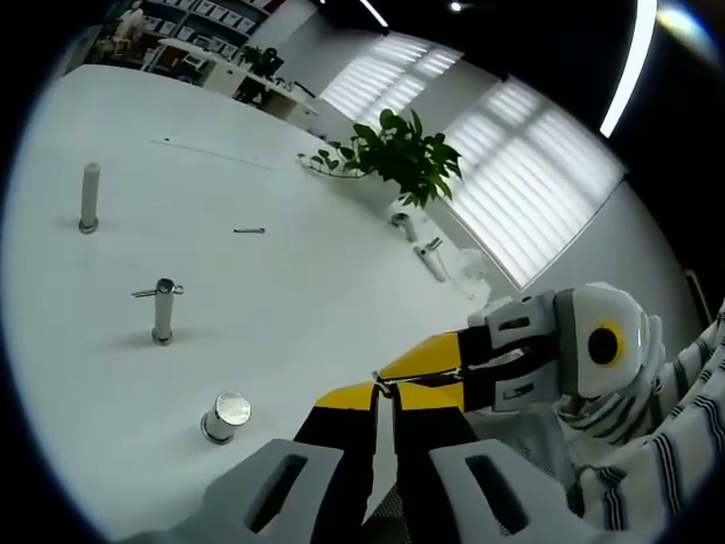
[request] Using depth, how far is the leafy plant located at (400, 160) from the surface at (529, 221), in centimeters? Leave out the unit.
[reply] 186
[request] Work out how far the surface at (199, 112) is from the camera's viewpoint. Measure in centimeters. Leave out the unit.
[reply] 44
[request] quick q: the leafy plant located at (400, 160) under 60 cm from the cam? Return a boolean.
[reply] False
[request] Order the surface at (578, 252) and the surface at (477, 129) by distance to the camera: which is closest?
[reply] surface at (578, 252)
